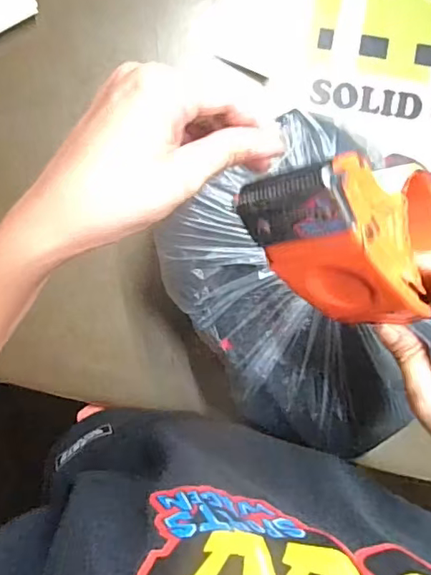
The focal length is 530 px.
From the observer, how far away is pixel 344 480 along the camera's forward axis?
38.5 cm

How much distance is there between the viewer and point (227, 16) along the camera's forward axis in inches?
25.16

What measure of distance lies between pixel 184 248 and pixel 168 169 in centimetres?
24.4

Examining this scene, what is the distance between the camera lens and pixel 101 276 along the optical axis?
63.1cm

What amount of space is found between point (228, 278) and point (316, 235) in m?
0.211

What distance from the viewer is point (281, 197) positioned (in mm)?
267

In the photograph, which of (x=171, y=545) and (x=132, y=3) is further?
(x=132, y=3)

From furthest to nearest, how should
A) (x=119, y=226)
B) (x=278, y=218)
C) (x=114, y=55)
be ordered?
1. (x=114, y=55)
2. (x=278, y=218)
3. (x=119, y=226)

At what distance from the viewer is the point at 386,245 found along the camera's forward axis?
0.936ft

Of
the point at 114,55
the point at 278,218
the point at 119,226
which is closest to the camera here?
the point at 119,226

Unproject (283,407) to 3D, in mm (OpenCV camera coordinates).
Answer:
(58, 105, 486)

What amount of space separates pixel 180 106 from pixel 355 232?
0.104 metres

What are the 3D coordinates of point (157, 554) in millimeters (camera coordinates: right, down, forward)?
(-26, 117, 236)

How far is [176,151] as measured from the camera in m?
0.234

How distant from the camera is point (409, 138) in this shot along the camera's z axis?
65.5 centimetres

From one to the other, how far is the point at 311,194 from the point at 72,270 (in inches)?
16.59

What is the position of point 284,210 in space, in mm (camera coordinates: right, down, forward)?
(33, -39, 271)

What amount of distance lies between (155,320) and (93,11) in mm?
380

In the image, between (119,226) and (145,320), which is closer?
(119,226)

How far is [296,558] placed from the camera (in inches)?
9.68

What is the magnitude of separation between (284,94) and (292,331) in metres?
0.315

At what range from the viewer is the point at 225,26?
2.087 feet
